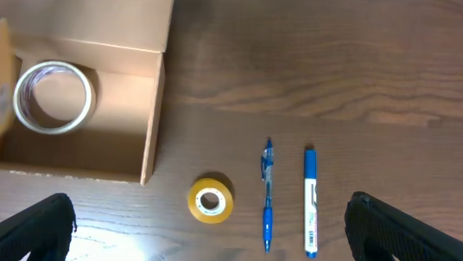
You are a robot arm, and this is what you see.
lateral/vertical alignment correction for the box at <84, 7>
Measure in m.
Getting the TCP in line with the box at <84, 7> takes 0.13 m left and 0.05 m up.
Say how far the tool tip is from the white roll at <47, 67>. Measure in m.
The gap between the jaw tips and the white roll at <47, 67> is about 0.34 m.
how far left-right is the pen at <266, 162> relative to the hand
Measure in m.
In the left-right direction, the pen at <266, 162> is displaced from the claw by 0.08 m right.
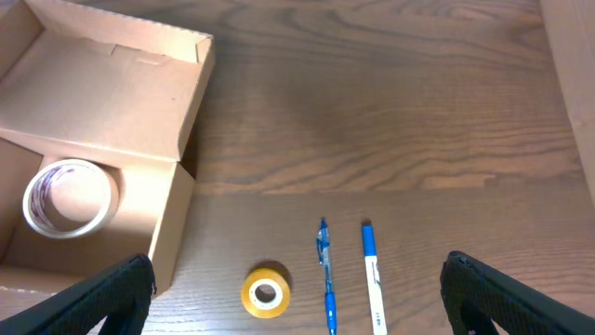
lateral/vertical alignment correction for the box at <106, 71>
Measure in m.
Getting the TCP in line with the box at <106, 71> takes 0.21 m left and 0.03 m up.
Say how far the tool tip is from the white roll at <48, 176>. Measure in m.
The gap between the jaw tips and the white roll at <48, 176> is about 0.38 m.
how far left-right is the pen at <323, 241> relative to the hand
Measure in m.
In the left-right direction, the pen at <323, 241> is displaced from the claw by 0.03 m right.
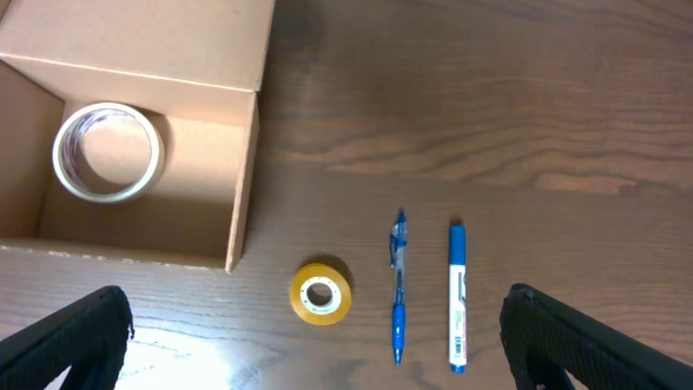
lateral/vertical alignment correction for the box at <142, 37>
Measure in m.
Getting the TCP in line with the box at <142, 37> takes 0.13 m left and 0.05 m up.
Say how far the tool tip is from the pen at <398, 238>. Measure in m.
The gap between the jaw tips and the pen at <398, 238> is about 0.29 m.
how far left-right is the white roll at <99, 111> relative to the hand
Measure in m.
In the left-right direction, the white roll at <99, 111> is displaced from the claw by 0.20 m left.
